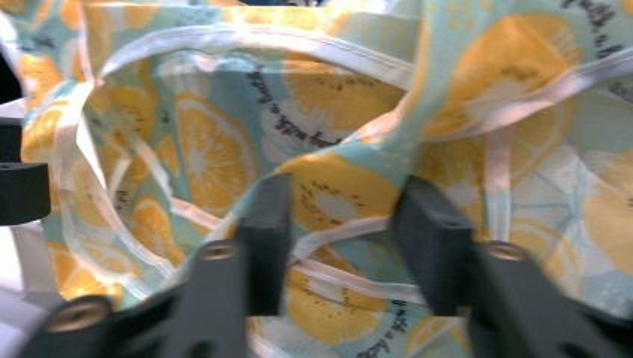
Relative to the camera, the bag at pixel (336, 194) sits at a depth of 90 mm.
Of pixel (599, 258) and pixel (109, 224), the lower depth value goes to pixel (599, 258).
The camera sees pixel (388, 27) at a depth of 80 mm.
The estimated depth of pixel (577, 190) from the camera is 109 mm.
Relative to the camera, pixel (405, 120) sits at a depth of 76 mm.
